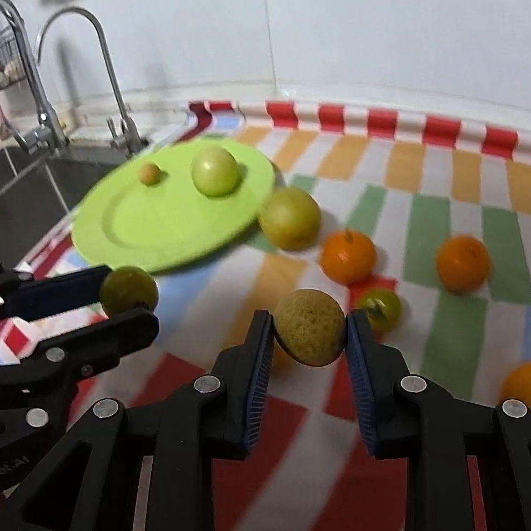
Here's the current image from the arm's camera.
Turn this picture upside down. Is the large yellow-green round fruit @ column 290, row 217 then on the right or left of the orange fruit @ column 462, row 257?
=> right
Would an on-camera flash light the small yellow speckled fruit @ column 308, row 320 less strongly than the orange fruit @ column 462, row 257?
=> no
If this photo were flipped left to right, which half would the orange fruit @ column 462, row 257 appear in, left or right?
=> left
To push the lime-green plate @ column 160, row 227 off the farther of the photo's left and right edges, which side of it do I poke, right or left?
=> left
